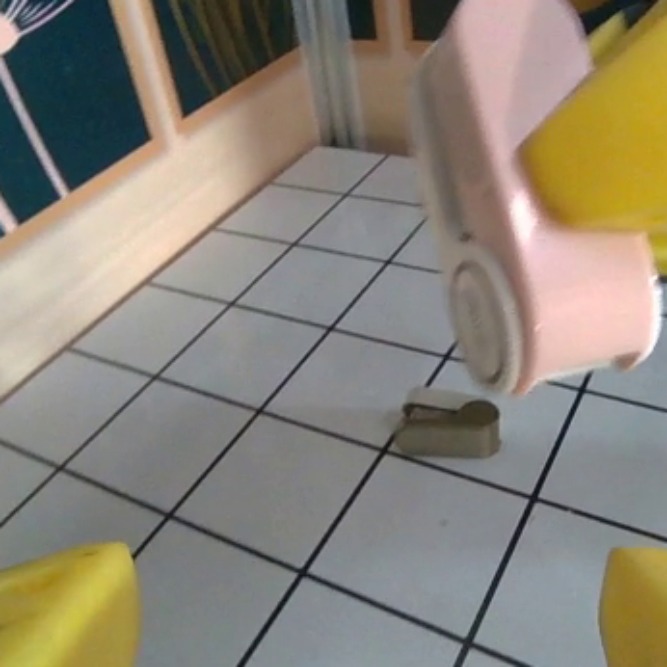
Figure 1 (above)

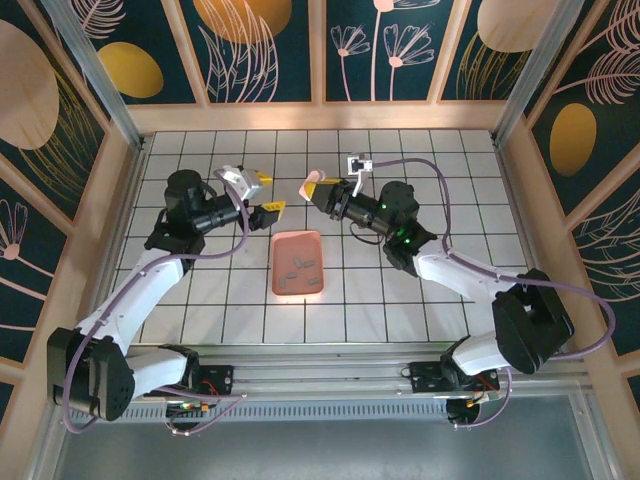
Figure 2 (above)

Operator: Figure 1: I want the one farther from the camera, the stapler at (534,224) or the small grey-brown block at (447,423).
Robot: the small grey-brown block
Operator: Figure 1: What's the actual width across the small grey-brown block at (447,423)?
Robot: 0.063 m
